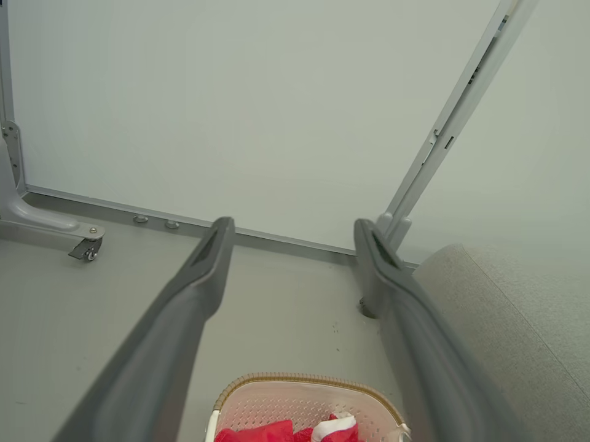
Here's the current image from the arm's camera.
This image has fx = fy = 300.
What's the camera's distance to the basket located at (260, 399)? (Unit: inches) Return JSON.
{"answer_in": 19}
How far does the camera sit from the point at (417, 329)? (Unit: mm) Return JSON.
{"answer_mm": 69}
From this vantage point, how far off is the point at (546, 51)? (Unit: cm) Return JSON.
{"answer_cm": 69}
